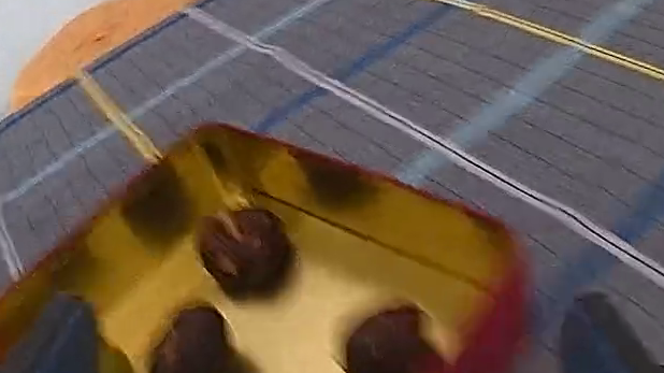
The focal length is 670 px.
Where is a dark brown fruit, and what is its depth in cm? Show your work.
Pixel: (246, 252)
Edge pixels: (202, 262), (290, 243)
Span in pixels = sqrt((290 - 202)^2 + (262 - 243)^2) = 90 px
Physical span ≈ 4.0 cm
Distance from the camera = focal length * physical span / span in pixels = 670 * 4.0 / 90 = 29.8 cm
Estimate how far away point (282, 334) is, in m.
0.26
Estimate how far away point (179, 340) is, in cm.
24.0
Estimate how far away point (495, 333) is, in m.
0.20
